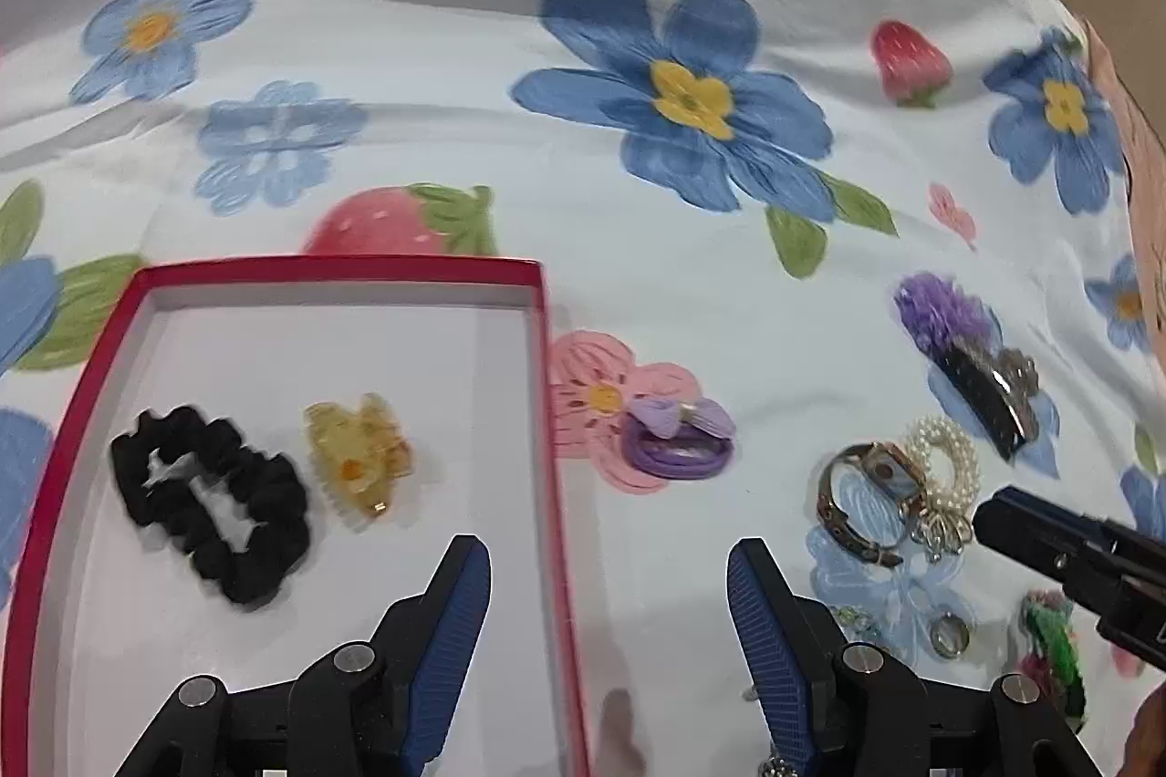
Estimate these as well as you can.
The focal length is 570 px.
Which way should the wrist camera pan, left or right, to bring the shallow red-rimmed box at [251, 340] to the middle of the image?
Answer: Left
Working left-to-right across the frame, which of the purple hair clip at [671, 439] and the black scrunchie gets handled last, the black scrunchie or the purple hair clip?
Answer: The purple hair clip
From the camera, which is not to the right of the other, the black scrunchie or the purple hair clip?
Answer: The black scrunchie
